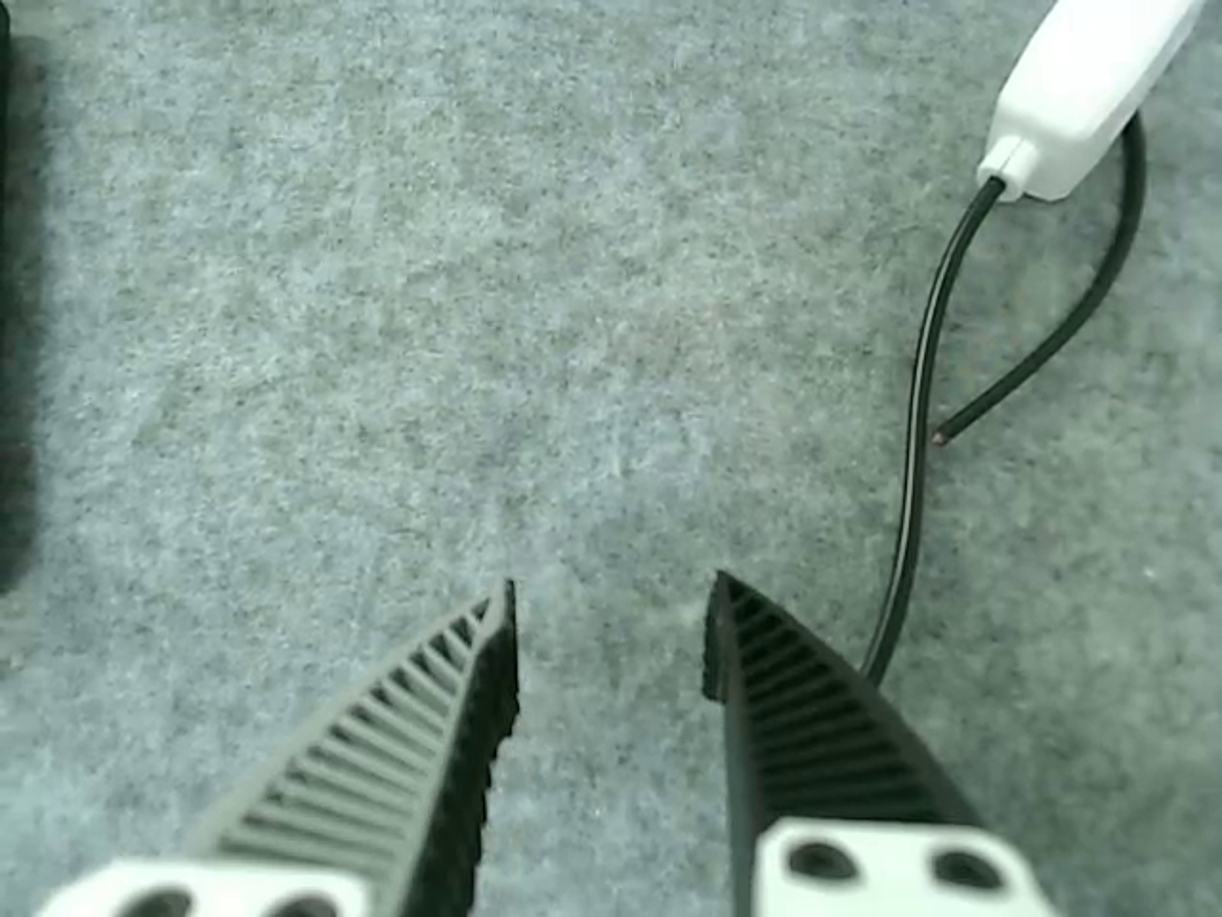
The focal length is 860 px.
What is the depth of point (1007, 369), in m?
0.158
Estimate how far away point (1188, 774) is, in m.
0.142
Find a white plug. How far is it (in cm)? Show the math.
Location: (1096, 56)
Endpoints: (1027, 47), (1129, 118)
Apparent span = √((1129 − 1027)² + (118 − 47)²) = 124 px
Physical span ≈ 2.1 cm
Depth = focal length × physical span / apparent span = 860 × 2.1 / 124 = 14.6 cm
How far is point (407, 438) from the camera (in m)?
0.161
